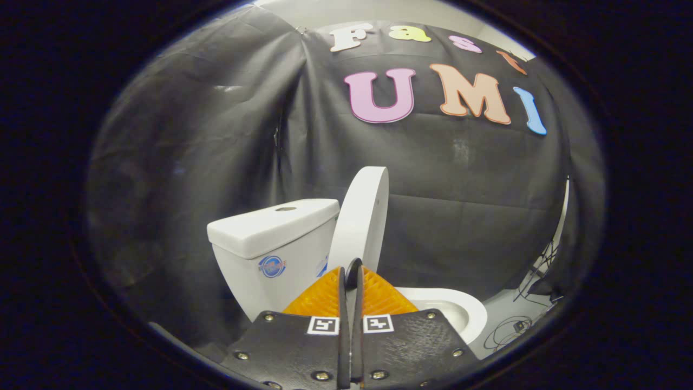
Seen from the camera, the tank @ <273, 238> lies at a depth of 22.5 cm.
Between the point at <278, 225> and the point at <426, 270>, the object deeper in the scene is the point at <426, 270>.
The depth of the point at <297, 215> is 29.0 cm.
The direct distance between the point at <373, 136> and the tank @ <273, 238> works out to 62.8 cm.
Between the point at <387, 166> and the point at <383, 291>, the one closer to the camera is the point at <383, 291>.
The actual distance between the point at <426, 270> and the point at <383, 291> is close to 71.6 cm.
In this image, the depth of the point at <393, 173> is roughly 68.5 cm.
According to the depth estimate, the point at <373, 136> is 69.2 cm from the camera.
